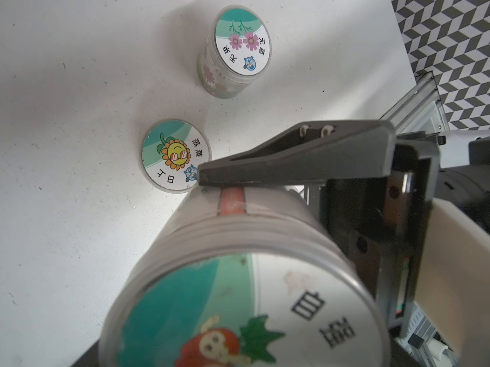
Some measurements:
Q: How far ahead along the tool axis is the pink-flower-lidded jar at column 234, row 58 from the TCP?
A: 257 millimetres from the fingertips.
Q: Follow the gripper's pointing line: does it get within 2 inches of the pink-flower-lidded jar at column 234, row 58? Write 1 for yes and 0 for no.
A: 0
